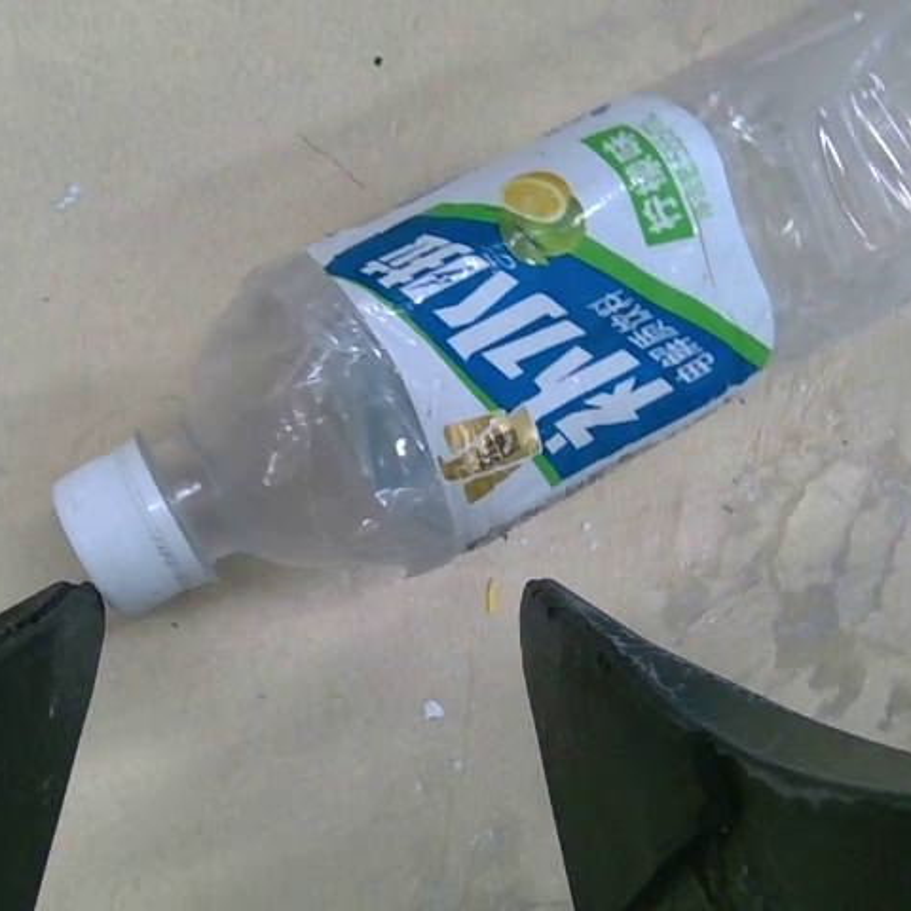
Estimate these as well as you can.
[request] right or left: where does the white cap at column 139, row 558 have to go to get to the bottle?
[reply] right
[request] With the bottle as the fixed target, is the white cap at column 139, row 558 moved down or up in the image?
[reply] up
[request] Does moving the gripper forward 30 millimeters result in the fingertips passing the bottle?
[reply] yes
